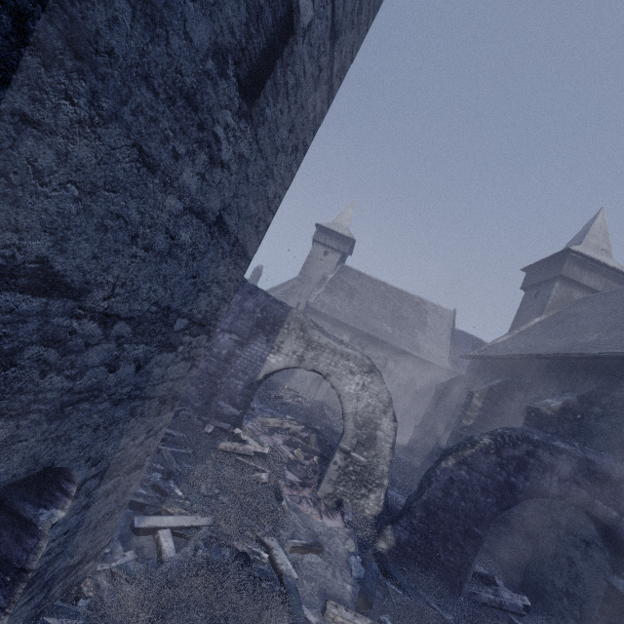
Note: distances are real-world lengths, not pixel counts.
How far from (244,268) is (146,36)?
2478 mm

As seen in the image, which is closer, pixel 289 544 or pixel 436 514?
pixel 289 544

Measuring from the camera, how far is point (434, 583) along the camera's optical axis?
19.9ft

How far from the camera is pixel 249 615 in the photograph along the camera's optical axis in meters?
3.72

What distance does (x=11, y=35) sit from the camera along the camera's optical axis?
1.04m

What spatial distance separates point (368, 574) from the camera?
18.9 feet

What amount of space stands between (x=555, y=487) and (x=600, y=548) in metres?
2.61

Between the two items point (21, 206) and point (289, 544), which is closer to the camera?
point (21, 206)

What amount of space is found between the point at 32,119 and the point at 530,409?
1264cm

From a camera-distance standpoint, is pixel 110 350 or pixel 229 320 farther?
pixel 229 320

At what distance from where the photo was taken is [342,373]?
28.7ft

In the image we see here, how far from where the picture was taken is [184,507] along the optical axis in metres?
5.30

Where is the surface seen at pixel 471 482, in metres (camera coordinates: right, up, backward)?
(3.49, -3.73, -6.84)

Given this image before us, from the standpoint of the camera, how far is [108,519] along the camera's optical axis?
333cm

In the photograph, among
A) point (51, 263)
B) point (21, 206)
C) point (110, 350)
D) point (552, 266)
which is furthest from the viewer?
point (552, 266)

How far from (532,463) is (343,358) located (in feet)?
15.8

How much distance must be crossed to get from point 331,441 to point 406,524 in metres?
6.34

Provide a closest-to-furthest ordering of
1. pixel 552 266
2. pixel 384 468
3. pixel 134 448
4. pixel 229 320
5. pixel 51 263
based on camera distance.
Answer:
pixel 51 263, pixel 134 448, pixel 384 468, pixel 229 320, pixel 552 266

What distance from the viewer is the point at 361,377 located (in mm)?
8664

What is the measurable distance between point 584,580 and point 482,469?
13.1ft

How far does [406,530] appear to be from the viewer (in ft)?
22.5

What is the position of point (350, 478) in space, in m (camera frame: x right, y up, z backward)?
(1.01, -4.34, -8.15)

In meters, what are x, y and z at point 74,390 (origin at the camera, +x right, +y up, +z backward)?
(-1.54, -0.51, -2.03)
